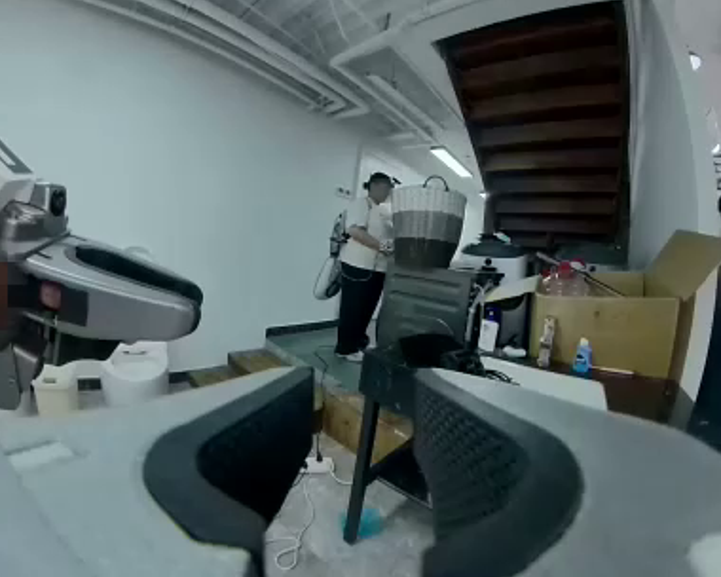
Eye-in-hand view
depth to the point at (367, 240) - 2178 millimetres
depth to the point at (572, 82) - 1394 millimetres
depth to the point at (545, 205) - 2372 millimetres
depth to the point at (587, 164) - 1779 millimetres
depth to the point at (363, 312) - 2350 millimetres
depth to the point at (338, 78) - 2101 millimetres
